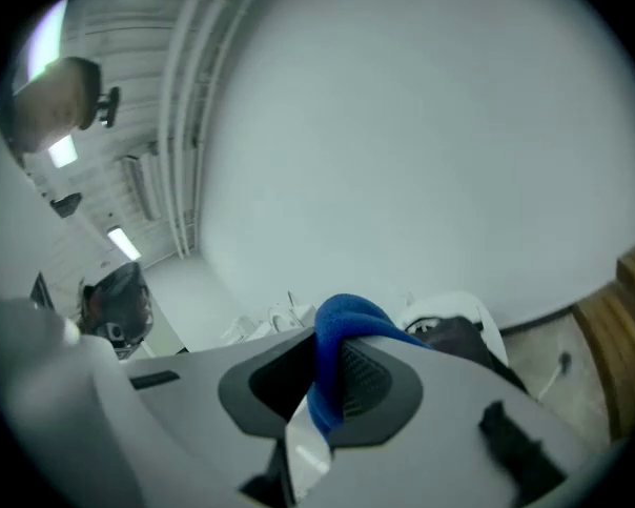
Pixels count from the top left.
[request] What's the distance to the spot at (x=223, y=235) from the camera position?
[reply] 80.7 in.
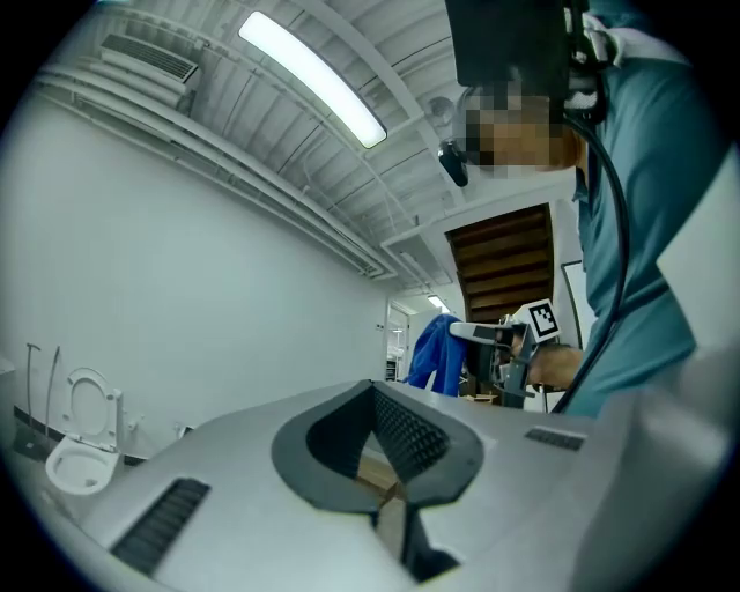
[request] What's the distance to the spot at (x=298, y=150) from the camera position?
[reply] 51.0 in.
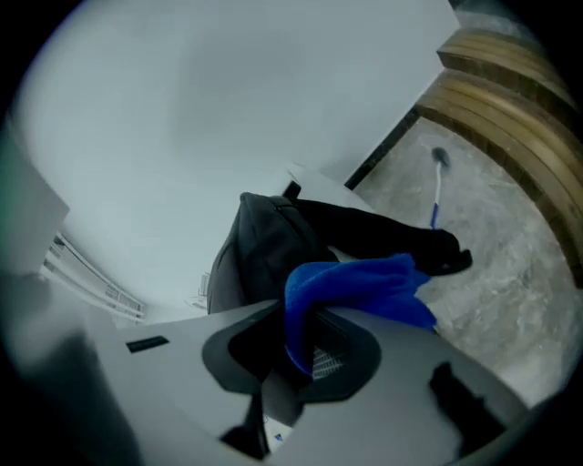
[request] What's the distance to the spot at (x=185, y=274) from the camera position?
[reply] 52.3 in.
